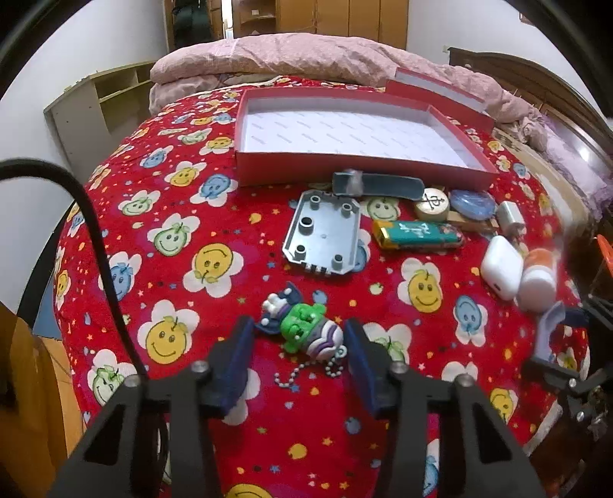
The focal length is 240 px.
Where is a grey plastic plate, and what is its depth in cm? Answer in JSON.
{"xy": [324, 238], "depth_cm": 15.6}
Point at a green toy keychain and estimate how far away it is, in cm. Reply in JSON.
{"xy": [307, 331], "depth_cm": 10.9}
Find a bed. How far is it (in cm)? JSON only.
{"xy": [215, 215], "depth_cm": 16.9}
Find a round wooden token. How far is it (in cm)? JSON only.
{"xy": [433, 203], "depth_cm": 16.3}
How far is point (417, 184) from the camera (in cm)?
16.4
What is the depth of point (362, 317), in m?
0.130
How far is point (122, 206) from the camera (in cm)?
16.8
